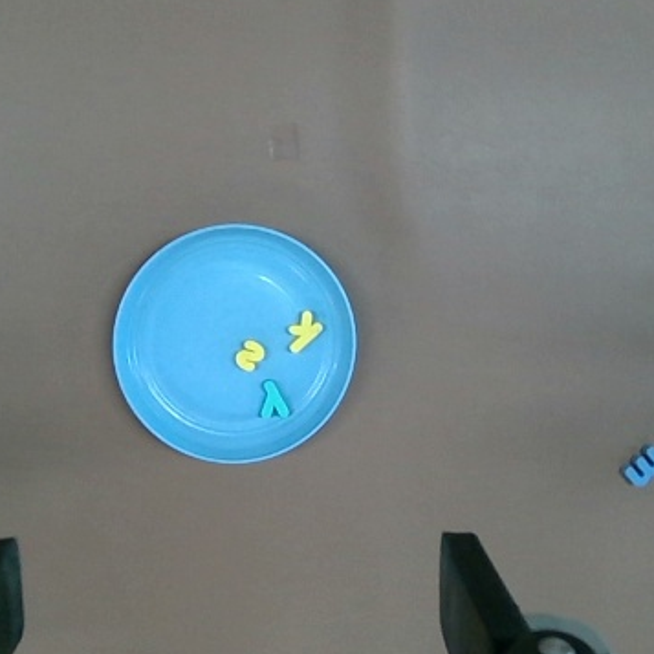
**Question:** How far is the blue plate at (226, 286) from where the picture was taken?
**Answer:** 0.596 m

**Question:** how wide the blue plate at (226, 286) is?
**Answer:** 0.199 m

